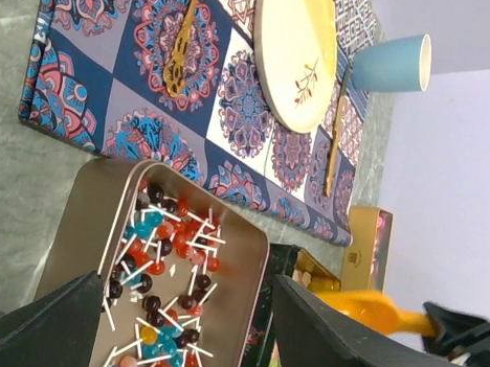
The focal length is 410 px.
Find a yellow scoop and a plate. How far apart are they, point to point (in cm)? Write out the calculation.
Yellow scoop: at (370, 308), depth ≈ 51.0 cm
Plate: at (295, 31), depth ≈ 48.1 cm
Offset across the image ≈ 34.7 cm
Depth offset = 51.0 - 48.1 = 2.9 cm
Straight-line distance = √(offset across the image² + depth offset²) = √(34.7² + 2.9²) = 34.8 cm
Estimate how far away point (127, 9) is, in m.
0.29
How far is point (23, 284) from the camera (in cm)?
25.9
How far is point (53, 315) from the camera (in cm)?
10.4
